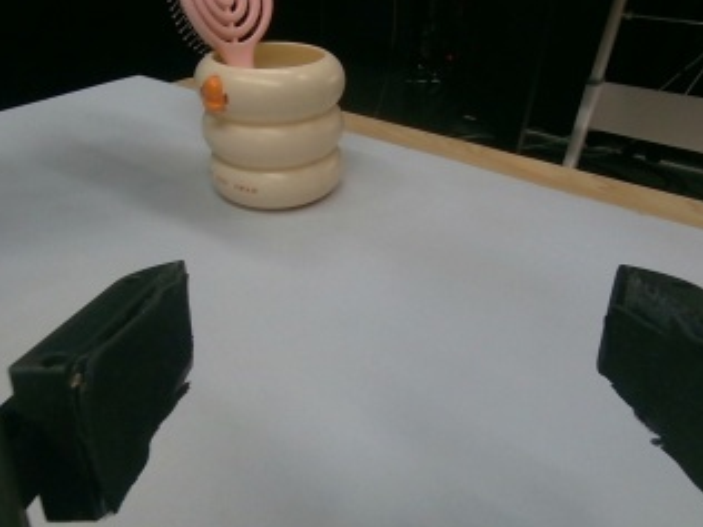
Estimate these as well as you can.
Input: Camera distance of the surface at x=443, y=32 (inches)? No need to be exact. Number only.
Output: 73
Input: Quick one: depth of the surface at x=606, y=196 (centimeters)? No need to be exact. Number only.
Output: 43
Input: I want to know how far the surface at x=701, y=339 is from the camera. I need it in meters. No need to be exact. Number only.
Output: 0.07
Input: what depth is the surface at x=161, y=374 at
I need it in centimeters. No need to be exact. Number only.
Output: 8
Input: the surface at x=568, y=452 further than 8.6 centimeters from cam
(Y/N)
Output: Y
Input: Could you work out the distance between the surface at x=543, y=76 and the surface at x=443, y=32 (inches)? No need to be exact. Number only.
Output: 18
